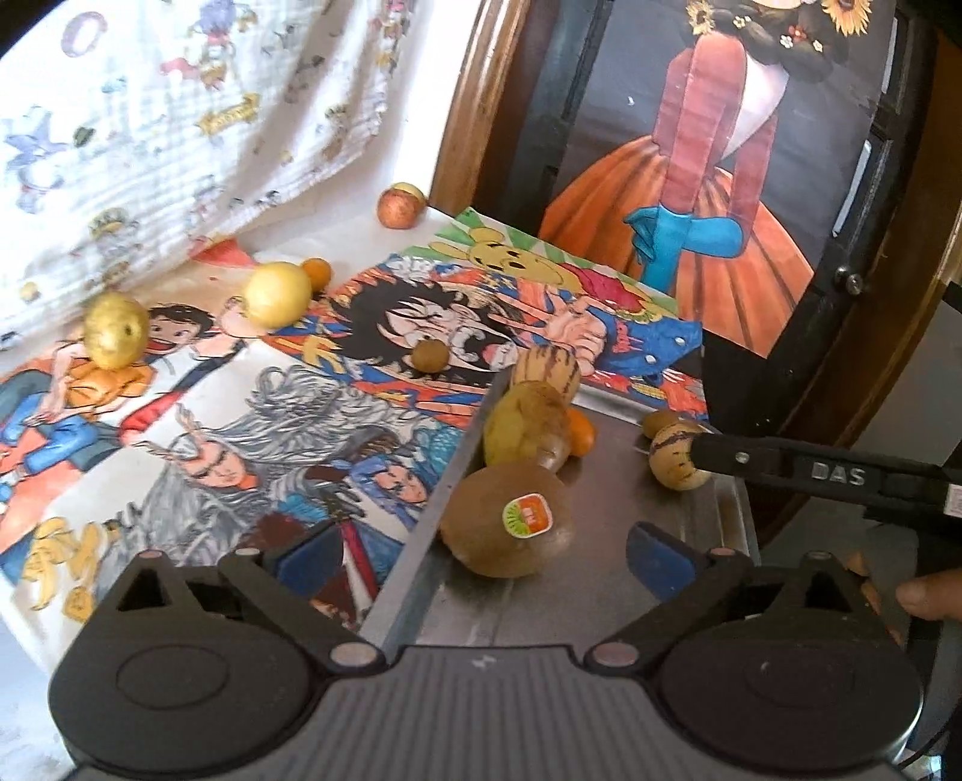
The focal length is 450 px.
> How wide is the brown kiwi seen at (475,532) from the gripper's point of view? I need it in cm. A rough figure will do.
Probably around 6 cm.
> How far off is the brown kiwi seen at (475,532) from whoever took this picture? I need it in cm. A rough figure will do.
I'd say 18 cm.
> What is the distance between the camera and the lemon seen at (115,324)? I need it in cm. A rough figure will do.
21 cm or so.
